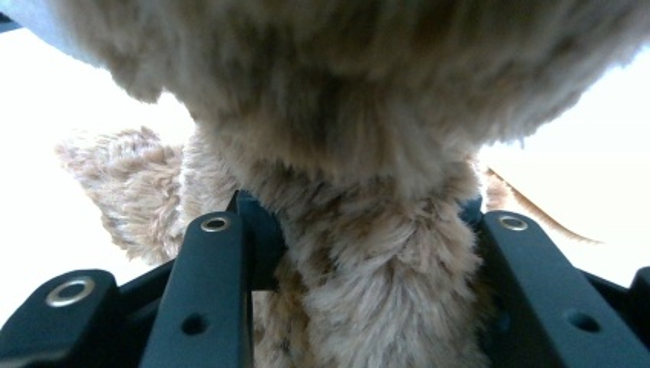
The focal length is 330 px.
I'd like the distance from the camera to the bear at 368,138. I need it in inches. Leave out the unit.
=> 2.5
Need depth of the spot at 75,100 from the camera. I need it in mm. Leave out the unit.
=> 266
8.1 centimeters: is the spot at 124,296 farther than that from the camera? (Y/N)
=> N
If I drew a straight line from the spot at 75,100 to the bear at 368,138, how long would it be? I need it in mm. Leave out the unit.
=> 297
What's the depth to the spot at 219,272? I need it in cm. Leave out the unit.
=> 6.1
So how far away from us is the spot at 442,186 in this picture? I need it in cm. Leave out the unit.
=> 7.6
